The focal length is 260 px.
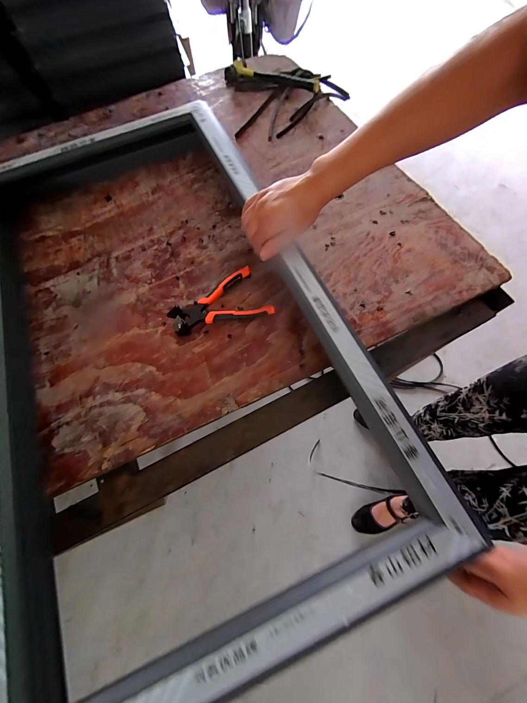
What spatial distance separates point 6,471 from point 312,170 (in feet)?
1.765

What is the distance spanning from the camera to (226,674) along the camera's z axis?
22.8 centimetres

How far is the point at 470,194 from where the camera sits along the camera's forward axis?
152.3 cm

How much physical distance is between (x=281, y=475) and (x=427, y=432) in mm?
562

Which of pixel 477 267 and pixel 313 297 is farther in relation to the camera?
pixel 477 267

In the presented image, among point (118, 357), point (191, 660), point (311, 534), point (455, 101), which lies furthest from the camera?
point (311, 534)

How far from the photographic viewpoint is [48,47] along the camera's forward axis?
2.946 ft

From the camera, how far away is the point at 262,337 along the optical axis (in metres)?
0.431

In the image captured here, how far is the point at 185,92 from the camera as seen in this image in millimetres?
703

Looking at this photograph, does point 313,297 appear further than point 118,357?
No

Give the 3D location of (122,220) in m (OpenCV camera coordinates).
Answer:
(-0.294, -0.273, 0.537)

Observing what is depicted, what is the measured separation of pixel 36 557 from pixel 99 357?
27.6 centimetres

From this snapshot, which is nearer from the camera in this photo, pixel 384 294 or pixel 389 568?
pixel 389 568

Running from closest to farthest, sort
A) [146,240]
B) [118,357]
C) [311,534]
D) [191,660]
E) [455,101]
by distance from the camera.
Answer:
[191,660] → [455,101] → [118,357] → [146,240] → [311,534]

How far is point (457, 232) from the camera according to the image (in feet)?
1.589

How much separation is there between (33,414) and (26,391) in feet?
0.139

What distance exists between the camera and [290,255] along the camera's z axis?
38.4 centimetres

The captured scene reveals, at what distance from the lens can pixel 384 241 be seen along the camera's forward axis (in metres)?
0.490

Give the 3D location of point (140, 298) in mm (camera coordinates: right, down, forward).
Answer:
(-224, -96, 468)

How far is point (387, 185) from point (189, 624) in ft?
4.453

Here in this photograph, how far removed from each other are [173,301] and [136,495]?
0.309 metres

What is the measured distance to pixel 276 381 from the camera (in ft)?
1.321

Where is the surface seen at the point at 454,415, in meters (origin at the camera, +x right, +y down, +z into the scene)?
(0.487, 0.164, 0.659)
